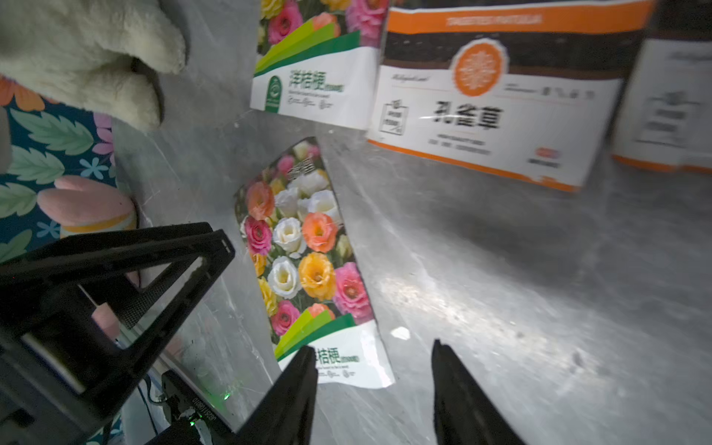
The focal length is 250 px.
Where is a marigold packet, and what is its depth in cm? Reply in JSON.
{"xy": [500, 81], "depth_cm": 12.0}
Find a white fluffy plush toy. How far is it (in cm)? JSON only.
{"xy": [70, 43], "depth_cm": 20.5}
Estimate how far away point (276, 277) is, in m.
0.222
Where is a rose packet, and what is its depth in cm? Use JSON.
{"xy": [315, 295], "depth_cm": 20.2}
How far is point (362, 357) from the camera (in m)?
0.181
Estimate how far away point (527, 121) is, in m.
0.116
